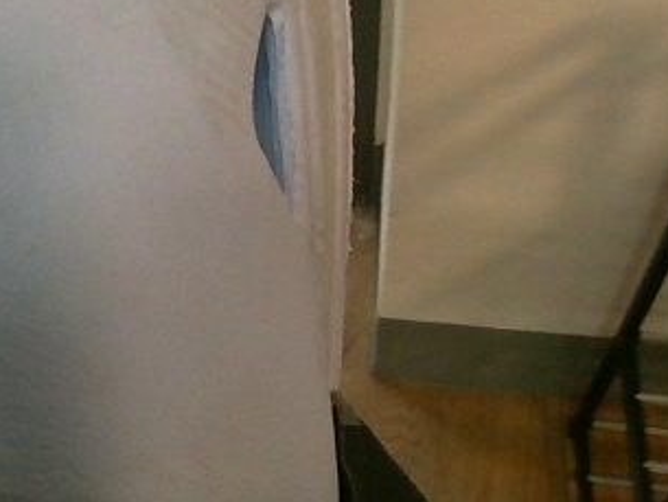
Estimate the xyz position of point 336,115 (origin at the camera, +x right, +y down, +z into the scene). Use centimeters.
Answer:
(0.0, -1.5, 9.7)

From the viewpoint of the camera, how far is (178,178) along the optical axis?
0.067 meters

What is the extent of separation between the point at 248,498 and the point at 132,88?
34 mm

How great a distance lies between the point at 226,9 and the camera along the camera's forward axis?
0.249 ft

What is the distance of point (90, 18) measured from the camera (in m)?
0.066

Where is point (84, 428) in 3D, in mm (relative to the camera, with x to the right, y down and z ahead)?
(-18, 13, 60)

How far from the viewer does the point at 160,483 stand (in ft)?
0.208

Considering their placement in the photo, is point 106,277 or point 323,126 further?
point 323,126

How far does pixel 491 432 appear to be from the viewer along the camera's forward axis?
30.72 inches

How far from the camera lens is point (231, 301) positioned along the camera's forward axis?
69 mm

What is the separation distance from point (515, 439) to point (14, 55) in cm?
75.5

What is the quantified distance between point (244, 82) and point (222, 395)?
2.7cm

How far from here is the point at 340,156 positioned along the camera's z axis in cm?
10.0

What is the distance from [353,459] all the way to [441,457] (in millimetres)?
711

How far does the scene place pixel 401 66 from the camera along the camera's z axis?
1.775ft

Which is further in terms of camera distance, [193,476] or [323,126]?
[323,126]

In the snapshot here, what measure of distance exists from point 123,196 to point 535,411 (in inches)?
30.13

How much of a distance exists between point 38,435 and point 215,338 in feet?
0.051

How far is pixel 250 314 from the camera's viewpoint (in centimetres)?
7.1

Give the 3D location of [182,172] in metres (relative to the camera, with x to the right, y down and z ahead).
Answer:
(-0.012, -0.006, 0.067)
